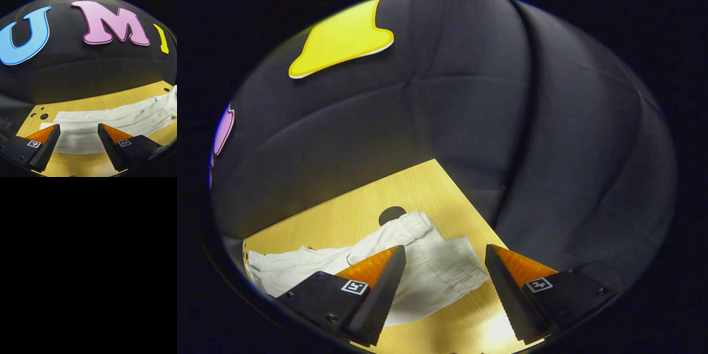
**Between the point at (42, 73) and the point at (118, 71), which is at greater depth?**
The point at (118, 71)

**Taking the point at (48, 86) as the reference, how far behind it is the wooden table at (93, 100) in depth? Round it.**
About 7 centimetres

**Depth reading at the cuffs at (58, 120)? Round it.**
About 32 centimetres

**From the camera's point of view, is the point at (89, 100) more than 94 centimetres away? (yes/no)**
No

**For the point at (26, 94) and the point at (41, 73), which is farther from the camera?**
The point at (26, 94)

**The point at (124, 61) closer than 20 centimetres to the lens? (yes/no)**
No

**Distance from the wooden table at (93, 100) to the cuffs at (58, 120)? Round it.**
About 22 centimetres

